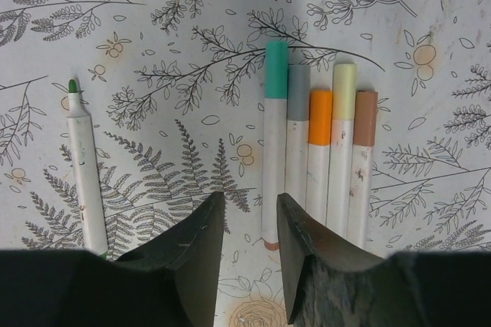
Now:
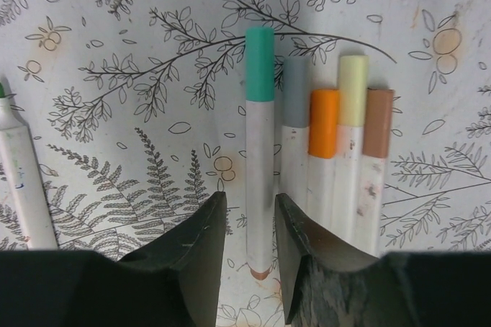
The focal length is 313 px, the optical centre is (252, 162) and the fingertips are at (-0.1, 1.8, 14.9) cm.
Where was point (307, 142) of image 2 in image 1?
[306, 133]
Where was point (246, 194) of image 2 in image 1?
[262, 176]
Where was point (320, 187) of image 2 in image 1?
[317, 170]
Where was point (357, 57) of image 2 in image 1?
[347, 65]
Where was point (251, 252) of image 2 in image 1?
[265, 226]
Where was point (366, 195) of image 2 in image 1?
[355, 178]
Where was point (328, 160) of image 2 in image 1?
[323, 147]
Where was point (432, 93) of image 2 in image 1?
[414, 96]
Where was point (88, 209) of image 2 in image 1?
[131, 186]
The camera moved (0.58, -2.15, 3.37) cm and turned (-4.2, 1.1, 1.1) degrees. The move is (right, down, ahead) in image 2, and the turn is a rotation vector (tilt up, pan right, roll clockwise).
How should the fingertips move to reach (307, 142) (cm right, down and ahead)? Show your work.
Same point in image 1: (306, 133)
Lens distortion: small
Corrected for the turn = (306, 133) rotated by (4.2, -1.1, -1.1) degrees = (300, 109)
Disparity in y = 109 - 142 = -33 px
Pixels from centre = 109 - 162 = -53 px
Depth = (focal length * move down - pixels from centre * move ahead) / disparity = (313 * (-2.15) - (-53) * 3.37) / (-33) = (-672.95 - (-178.61)) / (-33) = -494.34 / (-33) = 15.0 cm
Right of the camera = (x - centre x) * depth / focal length = (307 - 252) * 15.0 / 313 = 2.6 cm
Down from the camera = (y - centre y) * depth / focal length = (142 - 162) * 15.0 / 313 = -1.0 cm
Offset = (right, down, depth) - fingertips = (2.6, -1.0, 15.0) - (-0.1, 1.8, 14.9) = (2.7, -2.8, 0.1) cm
Between the fingers? no
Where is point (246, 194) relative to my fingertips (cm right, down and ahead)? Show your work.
Same point in image 1: (262, 176)
Lens distortion: small
Corrected for the turn = (262, 176) rotated by (4.2, -1.1, -1.1) degrees = (256, 153)
Disparity in y = 153 - 194 = -41 px
Pixels from centre = 153 - 162 = -9 px
Depth = (focal length * move down - pixels from centre * move ahead) / disparity = (313 * (-2.15) - (-9) * 3.37) / (-41) = (-672.95 - (-30.33)) / (-41) = -642.62 / (-41) = 15.7 cm
Right of the camera = (x - centre x) * depth / focal length = (246 - 252) * 15.7 / 313 = -0.3 cm
Down from the camera = (y - centre y) * depth / focal length = (194 - 162) * 15.7 / 313 = 1.6 cm
Offset = (right, down, depth) - fingertips = (-0.3, 1.6, 15.7) - (-0.1, 1.8, 14.9) = (-0.2, -0.2, 0.8) cm
Between the fingers? maybe
